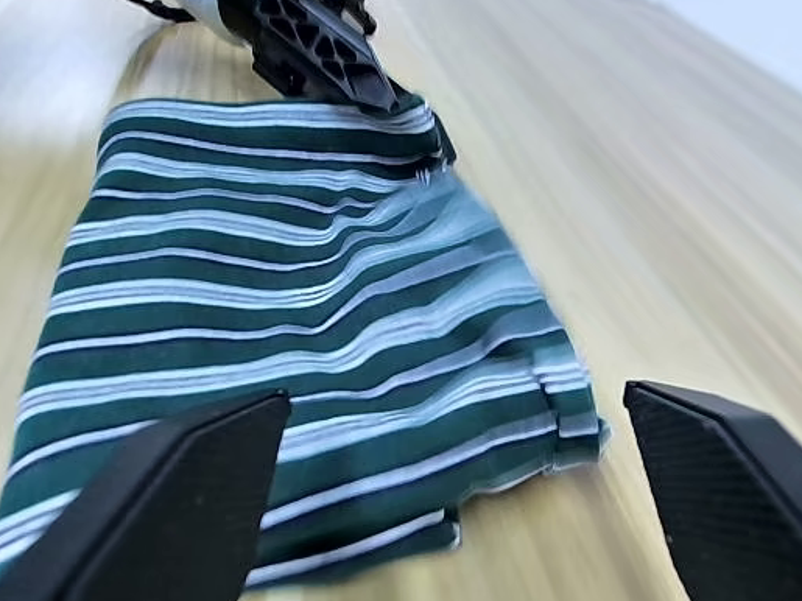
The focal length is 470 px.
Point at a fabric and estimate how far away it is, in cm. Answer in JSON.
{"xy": [304, 249], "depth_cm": 21.0}
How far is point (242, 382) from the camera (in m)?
0.161
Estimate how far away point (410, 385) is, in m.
0.167
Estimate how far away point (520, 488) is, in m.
0.163
